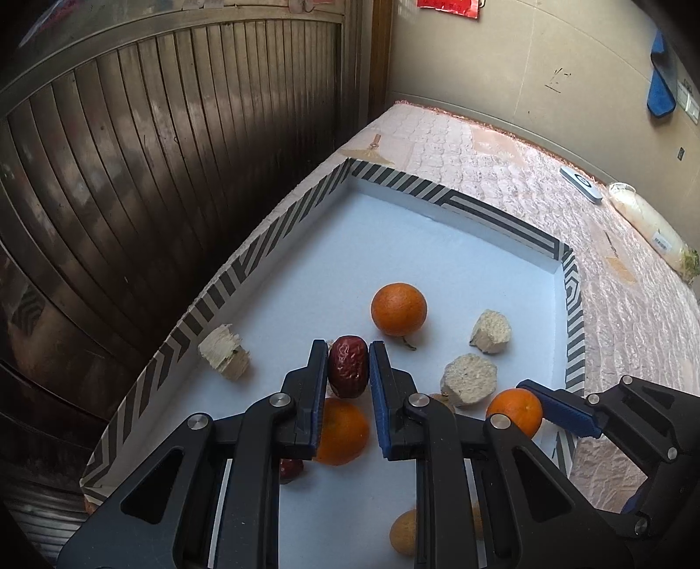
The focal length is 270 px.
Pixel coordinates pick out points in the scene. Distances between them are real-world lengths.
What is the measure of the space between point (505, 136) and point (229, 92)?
514 mm

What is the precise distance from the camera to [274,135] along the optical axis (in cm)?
36.5

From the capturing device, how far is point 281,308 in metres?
0.174

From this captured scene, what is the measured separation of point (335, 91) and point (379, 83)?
7.58 inches

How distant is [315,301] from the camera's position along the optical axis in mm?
179

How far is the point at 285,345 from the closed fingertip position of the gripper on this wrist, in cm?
4.6

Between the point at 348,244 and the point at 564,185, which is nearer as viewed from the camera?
the point at 348,244

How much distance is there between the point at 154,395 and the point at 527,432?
0.198 meters

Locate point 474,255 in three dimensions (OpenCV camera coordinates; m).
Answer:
(0.108, -0.026, 0.209)

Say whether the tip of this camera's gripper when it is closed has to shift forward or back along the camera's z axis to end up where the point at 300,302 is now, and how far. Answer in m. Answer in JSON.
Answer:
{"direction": "forward", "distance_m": 0.047}

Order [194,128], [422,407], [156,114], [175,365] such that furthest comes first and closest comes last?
1. [194,128]
2. [156,114]
3. [175,365]
4. [422,407]

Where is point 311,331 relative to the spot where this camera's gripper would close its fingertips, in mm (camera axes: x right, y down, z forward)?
(-21, -7, 35)

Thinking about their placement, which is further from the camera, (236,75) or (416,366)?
(236,75)

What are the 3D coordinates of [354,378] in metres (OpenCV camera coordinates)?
(0.004, 0.040, 0.113)

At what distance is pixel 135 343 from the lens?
0.747 ft

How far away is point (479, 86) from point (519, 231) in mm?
628

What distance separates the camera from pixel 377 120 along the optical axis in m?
0.409

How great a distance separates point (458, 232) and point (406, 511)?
0.716 ft

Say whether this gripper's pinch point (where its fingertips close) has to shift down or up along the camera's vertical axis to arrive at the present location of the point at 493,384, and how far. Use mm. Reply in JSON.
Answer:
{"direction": "down", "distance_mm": 19}

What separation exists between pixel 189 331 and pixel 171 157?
19.8 cm

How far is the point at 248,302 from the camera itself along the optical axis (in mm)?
173

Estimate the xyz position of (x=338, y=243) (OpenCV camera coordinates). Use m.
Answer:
(-0.006, -0.034, 0.211)

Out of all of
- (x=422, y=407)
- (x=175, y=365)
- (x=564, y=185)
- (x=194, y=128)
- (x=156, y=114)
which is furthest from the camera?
(x=564, y=185)

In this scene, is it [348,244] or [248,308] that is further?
[348,244]

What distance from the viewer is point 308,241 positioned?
21.0cm

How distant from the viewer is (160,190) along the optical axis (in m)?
0.215

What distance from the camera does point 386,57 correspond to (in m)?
0.534
